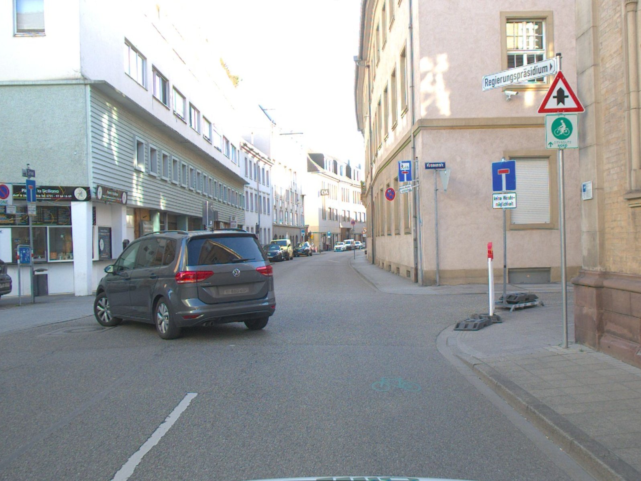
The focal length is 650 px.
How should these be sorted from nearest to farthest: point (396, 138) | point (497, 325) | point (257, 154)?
1. point (497, 325)
2. point (396, 138)
3. point (257, 154)

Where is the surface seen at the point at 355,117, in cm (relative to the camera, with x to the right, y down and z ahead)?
(338, -1134, 6227)

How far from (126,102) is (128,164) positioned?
7.35 ft

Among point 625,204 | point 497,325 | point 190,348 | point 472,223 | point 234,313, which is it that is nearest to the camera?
point 625,204

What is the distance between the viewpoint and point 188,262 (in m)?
9.48

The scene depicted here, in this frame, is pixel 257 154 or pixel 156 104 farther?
pixel 257 154

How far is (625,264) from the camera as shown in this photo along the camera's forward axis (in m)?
7.43

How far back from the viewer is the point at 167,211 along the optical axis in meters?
30.6

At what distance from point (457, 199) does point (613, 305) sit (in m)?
12.9

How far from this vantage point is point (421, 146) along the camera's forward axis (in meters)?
20.5

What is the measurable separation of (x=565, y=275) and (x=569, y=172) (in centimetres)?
308

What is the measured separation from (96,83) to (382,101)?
1522 centimetres

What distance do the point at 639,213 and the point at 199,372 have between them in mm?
5175

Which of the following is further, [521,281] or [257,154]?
[257,154]

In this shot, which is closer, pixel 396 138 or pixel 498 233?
pixel 498 233

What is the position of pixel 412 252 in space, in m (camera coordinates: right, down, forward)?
(3.30, 0.42, 23.22)

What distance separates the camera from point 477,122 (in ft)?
66.5

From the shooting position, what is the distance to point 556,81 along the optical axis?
26.3 feet

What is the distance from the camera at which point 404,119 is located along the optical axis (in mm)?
24276

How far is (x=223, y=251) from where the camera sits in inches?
385

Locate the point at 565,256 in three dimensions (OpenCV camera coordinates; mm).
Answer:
(7664, 472, 20131)

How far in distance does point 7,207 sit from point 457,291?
12.2 m

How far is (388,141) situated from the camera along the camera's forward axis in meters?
29.6
